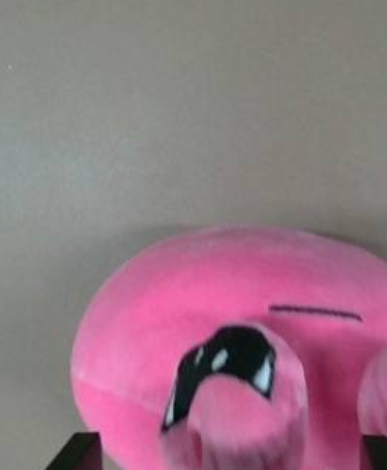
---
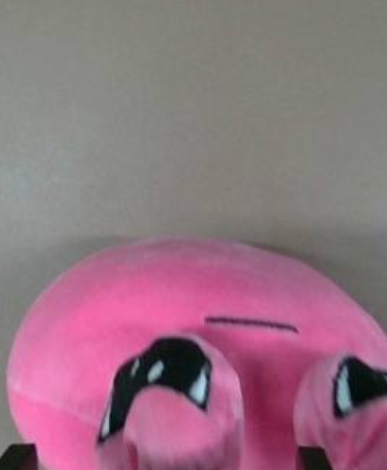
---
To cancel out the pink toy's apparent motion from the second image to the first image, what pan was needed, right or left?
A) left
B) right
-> B
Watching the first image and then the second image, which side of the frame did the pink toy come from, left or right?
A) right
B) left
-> A
